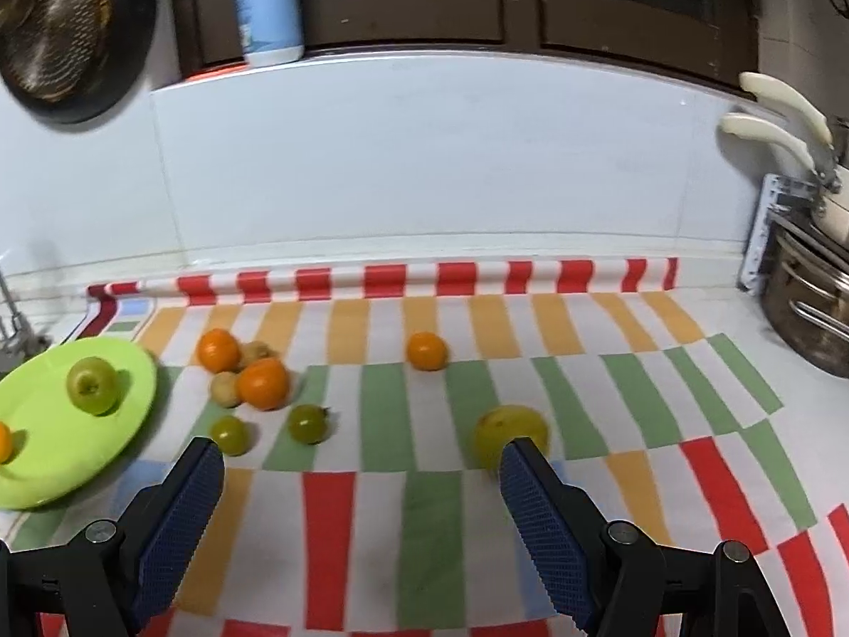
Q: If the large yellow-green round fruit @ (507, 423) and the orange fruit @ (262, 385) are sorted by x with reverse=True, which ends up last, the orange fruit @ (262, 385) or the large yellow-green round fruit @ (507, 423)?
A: The orange fruit
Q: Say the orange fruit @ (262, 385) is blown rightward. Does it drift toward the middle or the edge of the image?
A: The middle
